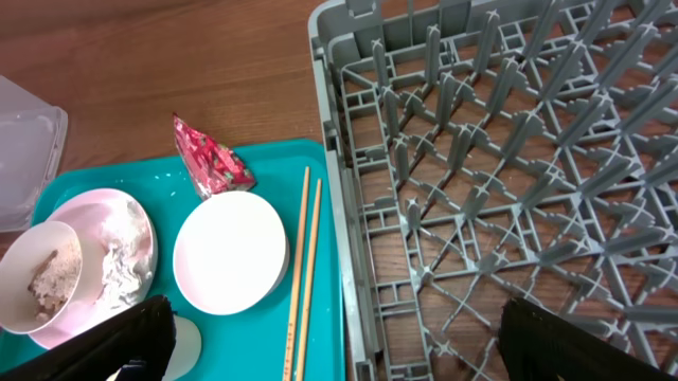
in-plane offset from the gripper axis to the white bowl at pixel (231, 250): Left 11.5 cm and down 14.5 cm.
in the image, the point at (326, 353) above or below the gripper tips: Below.
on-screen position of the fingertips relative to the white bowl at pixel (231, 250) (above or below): Below.
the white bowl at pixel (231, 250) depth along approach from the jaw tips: 24.0 cm.
